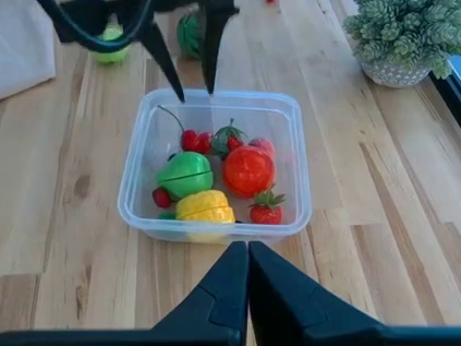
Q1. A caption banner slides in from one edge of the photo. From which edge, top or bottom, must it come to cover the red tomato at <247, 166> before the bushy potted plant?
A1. bottom

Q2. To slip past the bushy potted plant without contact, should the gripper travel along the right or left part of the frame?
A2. left

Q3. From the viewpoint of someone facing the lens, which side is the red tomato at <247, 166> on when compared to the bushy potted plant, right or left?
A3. right

